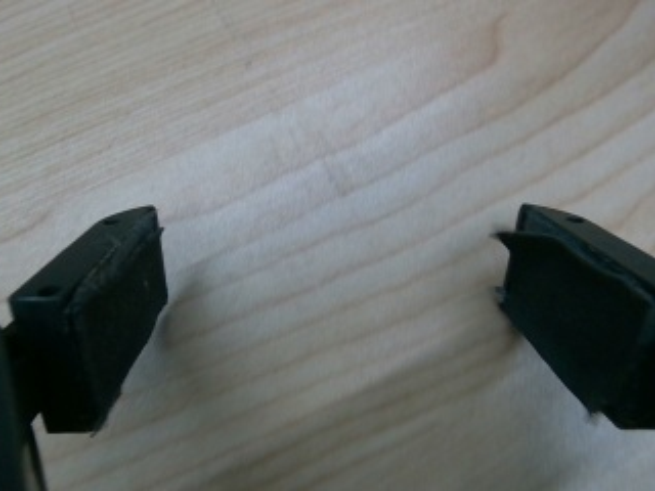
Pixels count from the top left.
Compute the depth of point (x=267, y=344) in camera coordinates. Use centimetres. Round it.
10 cm
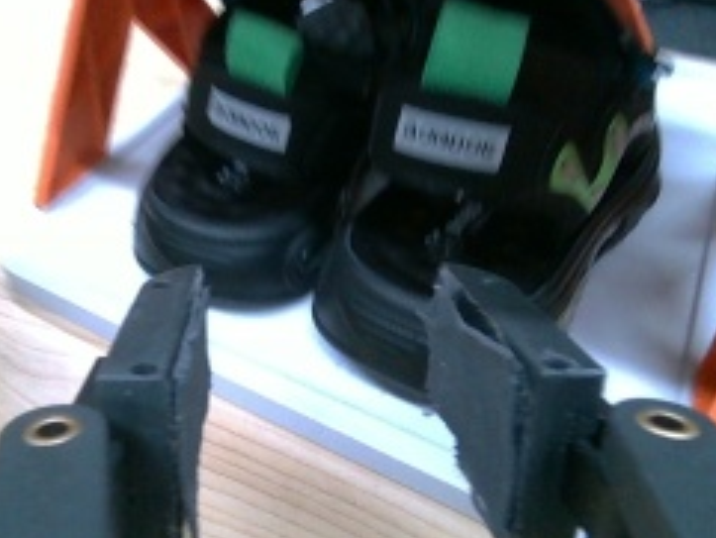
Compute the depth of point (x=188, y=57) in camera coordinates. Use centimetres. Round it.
29 cm
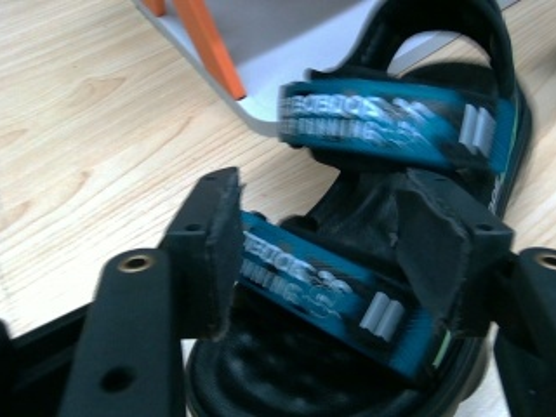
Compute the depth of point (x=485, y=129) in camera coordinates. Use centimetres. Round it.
11 cm
